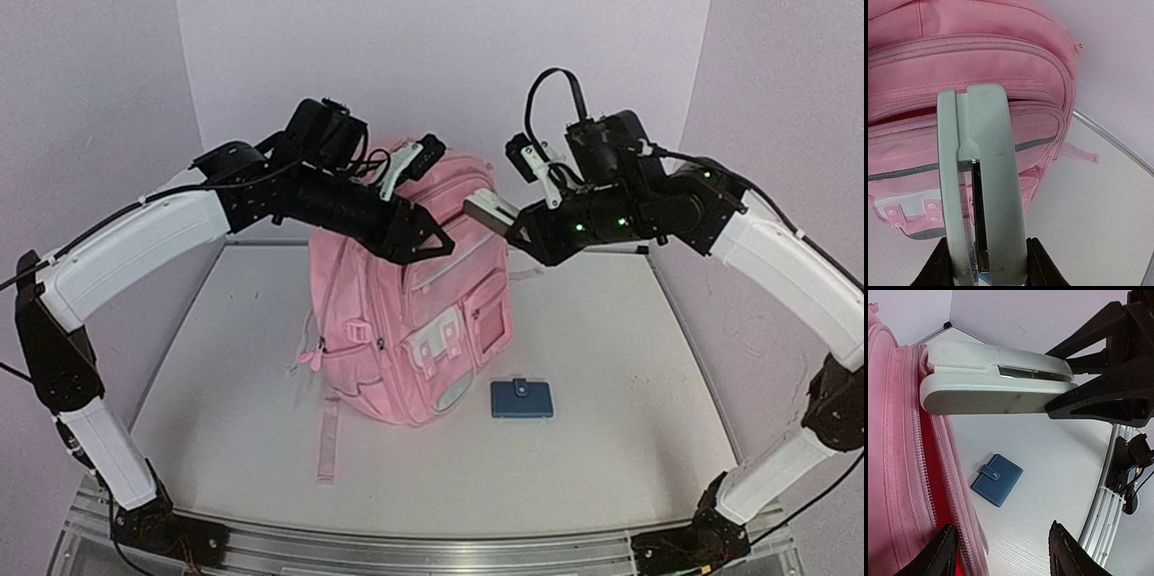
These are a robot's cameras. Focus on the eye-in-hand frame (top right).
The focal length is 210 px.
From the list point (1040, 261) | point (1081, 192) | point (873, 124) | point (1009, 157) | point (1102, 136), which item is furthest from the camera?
point (1102, 136)

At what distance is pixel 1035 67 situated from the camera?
0.15 meters

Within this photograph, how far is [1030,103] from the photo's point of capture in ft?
0.50

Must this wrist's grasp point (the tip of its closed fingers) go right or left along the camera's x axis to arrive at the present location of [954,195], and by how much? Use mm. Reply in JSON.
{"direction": "left", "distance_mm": 18}

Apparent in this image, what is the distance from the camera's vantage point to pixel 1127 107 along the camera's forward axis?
511mm

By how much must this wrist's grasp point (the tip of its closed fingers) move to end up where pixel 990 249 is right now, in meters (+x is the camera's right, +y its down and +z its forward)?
(-0.002, -0.009, -0.019)

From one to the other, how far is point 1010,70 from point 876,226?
0.43m

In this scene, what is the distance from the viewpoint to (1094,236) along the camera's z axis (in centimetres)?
43.7

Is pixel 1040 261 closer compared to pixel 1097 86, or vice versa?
pixel 1040 261

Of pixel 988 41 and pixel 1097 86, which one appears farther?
pixel 1097 86

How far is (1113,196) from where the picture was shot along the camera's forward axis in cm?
50.0

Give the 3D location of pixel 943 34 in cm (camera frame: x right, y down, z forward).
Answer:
(-4.5, -7.4, 12.1)

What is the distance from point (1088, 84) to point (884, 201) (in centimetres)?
55.4

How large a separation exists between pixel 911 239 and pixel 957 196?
38.1cm

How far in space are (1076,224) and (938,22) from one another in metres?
0.47

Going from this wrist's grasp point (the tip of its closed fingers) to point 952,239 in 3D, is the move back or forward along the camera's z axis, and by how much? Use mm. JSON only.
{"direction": "back", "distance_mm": 20}

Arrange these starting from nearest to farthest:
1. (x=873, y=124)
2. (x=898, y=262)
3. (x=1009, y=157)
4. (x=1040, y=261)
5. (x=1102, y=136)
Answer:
1. (x=1040, y=261)
2. (x=1009, y=157)
3. (x=873, y=124)
4. (x=898, y=262)
5. (x=1102, y=136)

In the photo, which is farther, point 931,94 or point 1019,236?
point 931,94

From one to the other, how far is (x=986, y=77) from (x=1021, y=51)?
0.03 metres

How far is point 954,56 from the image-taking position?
125 mm

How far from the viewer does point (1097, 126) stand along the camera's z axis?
610mm

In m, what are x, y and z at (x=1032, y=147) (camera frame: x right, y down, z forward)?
(0.022, 0.005, 0.204)

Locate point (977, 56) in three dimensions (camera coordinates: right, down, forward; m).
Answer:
(-0.022, -0.060, 0.131)

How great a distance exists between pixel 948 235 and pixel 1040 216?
0.40 meters

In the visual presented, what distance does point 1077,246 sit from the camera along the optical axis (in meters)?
0.42

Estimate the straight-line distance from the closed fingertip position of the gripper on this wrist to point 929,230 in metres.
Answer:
0.29

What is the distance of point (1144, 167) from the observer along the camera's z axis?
574 millimetres
